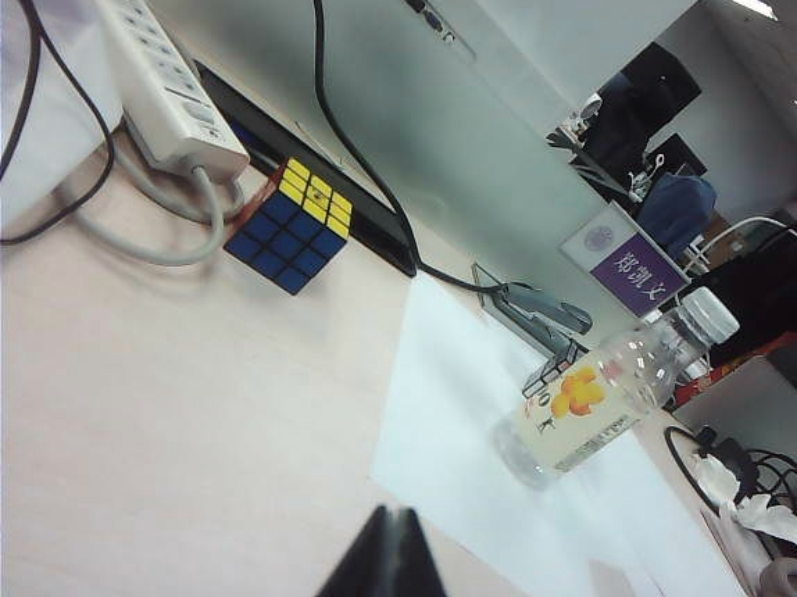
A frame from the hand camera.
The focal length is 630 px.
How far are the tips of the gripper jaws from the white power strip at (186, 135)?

35.1 centimetres away.

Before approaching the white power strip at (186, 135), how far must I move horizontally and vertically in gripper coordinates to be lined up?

You'd move 15.8 centimetres left and 3.8 centimetres down.

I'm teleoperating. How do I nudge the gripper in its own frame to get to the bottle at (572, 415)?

The gripper should go 9.6 centimetres right, 25.6 centimetres down and 30.4 centimetres forward.

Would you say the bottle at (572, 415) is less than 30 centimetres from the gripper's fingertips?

No.

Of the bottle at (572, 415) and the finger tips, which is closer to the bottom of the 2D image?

The finger tips are nearer the bottom of the 2D image than the bottle at (572, 415).

